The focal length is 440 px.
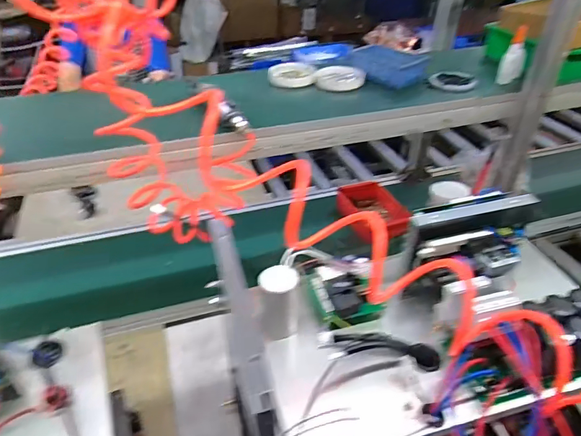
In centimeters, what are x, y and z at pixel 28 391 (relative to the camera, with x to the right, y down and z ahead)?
(-30.7, 20.3, 50.8)

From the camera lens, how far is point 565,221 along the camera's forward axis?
4.518 feet

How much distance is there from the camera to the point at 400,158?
4.706ft

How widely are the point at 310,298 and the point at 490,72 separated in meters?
0.744

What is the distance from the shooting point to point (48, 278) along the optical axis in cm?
120.6

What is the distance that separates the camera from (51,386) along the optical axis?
501 mm

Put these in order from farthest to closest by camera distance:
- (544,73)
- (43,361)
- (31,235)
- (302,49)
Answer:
1. (302,49)
2. (31,235)
3. (544,73)
4. (43,361)

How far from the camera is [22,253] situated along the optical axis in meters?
1.186

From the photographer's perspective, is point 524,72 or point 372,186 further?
point 372,186

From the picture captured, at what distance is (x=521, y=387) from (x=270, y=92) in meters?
0.686

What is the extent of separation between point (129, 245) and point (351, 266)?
770 mm

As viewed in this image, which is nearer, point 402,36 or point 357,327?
point 357,327

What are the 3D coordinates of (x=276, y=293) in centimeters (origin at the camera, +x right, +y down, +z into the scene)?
(-1.8, 9.4, 55.2)

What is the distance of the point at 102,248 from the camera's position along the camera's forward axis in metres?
1.204

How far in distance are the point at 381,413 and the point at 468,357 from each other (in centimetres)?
12.4

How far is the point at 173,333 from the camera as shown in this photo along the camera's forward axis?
927mm

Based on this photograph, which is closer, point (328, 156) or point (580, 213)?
point (580, 213)

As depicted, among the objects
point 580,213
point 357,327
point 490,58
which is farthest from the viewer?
point 580,213

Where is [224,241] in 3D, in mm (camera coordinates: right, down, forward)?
(-76, 27, 509)

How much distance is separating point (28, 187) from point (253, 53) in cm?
172.9

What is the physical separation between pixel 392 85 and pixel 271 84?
25.9 cm

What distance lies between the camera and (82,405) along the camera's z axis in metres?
0.494

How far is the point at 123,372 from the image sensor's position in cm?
80.3
